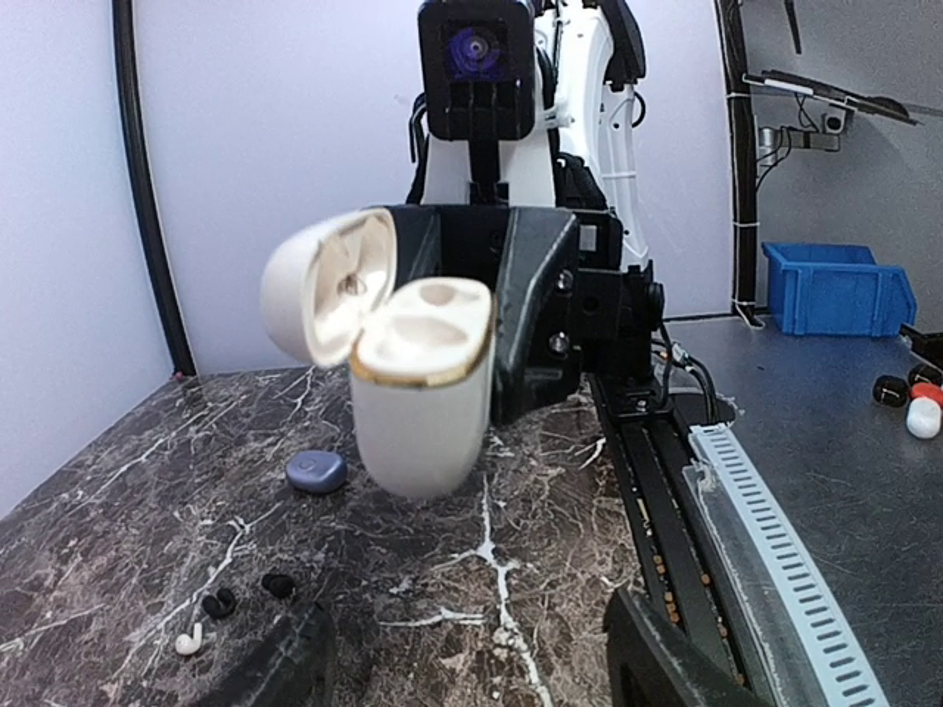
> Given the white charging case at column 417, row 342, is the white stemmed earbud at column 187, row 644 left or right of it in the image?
Left
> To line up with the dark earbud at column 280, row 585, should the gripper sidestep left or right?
Left
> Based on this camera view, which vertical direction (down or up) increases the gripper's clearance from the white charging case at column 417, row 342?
Down
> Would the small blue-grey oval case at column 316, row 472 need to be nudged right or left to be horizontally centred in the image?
Right
